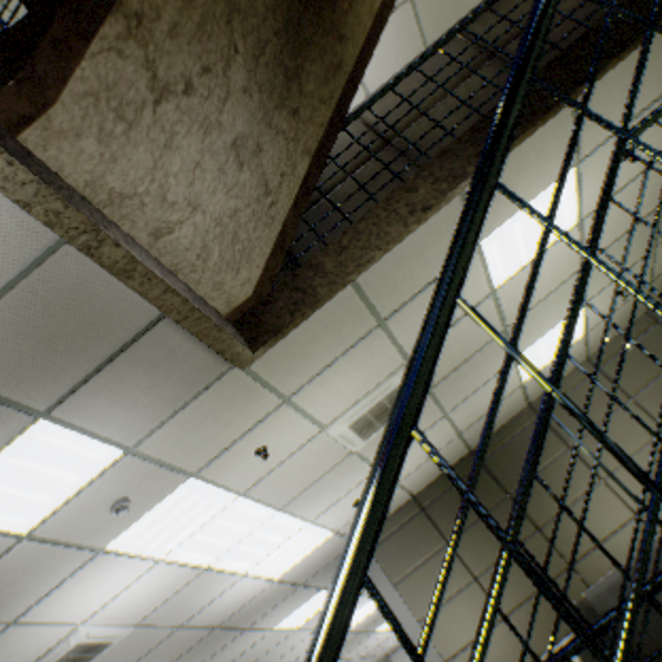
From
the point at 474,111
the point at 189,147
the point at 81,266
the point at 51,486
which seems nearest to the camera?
the point at 81,266

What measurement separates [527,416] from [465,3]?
561cm

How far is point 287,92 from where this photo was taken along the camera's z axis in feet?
14.6

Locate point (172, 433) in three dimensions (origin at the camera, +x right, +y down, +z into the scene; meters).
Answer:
(-1.19, 0.74, 5.09)

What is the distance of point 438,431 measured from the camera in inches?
346

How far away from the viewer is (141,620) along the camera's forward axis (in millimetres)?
7652

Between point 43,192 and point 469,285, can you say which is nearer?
point 43,192

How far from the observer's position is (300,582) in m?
10.2

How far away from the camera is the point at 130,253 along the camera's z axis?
3298 mm

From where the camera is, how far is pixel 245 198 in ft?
14.3

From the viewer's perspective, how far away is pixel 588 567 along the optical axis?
9.49 metres

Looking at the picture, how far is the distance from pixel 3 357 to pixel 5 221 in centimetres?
93

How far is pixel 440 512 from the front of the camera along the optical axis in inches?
399

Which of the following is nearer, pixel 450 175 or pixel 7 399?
pixel 7 399

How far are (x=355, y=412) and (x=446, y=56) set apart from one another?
329 cm

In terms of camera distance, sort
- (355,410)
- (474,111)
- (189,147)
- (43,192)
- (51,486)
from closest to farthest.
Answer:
(43,192)
(189,147)
(51,486)
(474,111)
(355,410)

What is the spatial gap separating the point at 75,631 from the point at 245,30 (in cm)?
581

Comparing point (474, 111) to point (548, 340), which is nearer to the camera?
point (474, 111)

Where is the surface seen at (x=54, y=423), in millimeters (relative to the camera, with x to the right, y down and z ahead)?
(-1731, 572, 4138)

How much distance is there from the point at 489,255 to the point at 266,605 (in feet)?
20.8

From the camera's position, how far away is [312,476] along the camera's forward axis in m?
7.44

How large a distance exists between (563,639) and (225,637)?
4207 millimetres

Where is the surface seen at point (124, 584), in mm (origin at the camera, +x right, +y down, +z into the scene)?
(-1990, 2346, 6630)
